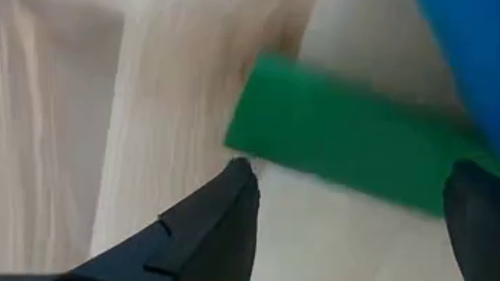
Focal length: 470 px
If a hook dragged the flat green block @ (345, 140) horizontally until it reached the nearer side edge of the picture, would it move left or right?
right
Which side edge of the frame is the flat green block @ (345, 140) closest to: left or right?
right
